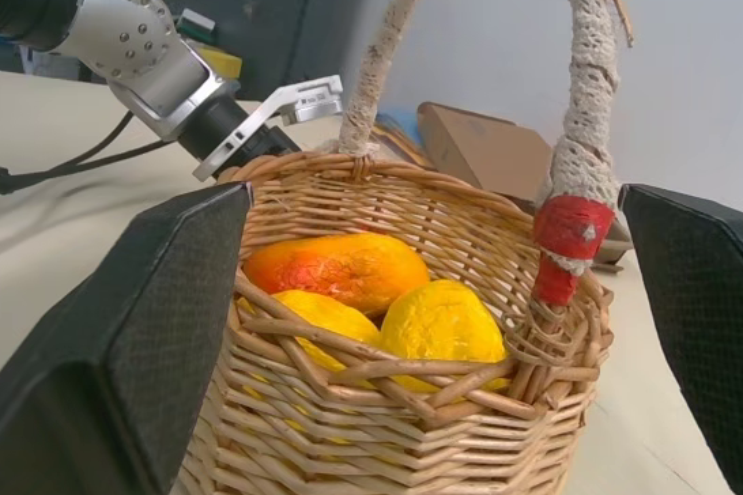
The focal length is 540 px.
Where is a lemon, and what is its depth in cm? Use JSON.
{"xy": [438, 321], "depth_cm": 20.5}
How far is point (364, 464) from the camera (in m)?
0.163
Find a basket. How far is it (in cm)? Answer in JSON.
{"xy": [290, 430], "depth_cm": 16.3}
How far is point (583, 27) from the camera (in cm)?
16.6
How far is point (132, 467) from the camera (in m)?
0.060
